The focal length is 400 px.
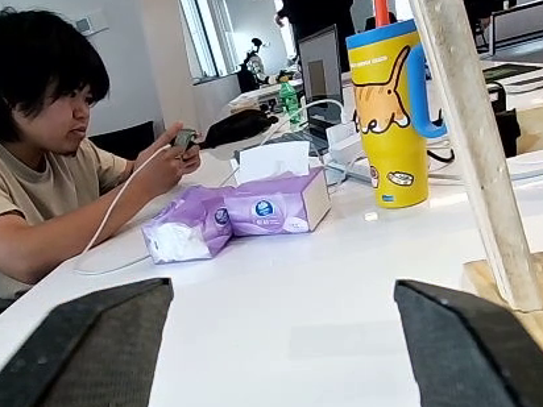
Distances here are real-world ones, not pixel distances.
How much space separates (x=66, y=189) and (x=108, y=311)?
38.56 inches

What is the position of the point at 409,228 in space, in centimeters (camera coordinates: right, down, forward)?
(15.9, 2.9, 45.6)

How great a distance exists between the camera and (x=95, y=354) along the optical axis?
63 millimetres

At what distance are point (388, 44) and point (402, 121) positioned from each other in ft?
0.272

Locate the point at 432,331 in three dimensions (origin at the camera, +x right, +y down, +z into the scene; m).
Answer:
(0.032, 0.025, 0.075)

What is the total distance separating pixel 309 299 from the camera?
365 mm

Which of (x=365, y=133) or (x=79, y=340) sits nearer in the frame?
(x=79, y=340)

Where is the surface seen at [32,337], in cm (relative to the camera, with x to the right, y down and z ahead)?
(-3.9, 2.2, 6.3)

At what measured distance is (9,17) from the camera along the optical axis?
31.46 inches

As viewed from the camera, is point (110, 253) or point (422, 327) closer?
point (422, 327)

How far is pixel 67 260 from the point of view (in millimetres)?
690

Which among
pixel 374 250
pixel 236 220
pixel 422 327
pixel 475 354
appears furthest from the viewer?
pixel 236 220

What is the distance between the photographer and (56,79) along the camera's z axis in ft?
2.648

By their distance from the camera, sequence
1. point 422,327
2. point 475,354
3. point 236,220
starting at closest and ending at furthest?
point 475,354 → point 422,327 → point 236,220

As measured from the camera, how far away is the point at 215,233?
53.8cm

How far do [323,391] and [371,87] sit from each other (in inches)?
13.85

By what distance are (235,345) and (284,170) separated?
283 millimetres

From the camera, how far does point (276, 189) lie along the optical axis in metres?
0.527

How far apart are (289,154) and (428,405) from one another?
0.481 m

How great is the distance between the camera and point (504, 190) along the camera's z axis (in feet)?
0.658

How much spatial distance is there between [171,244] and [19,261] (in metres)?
0.332

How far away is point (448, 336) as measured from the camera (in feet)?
0.224

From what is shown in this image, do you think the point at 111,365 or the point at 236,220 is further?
the point at 236,220
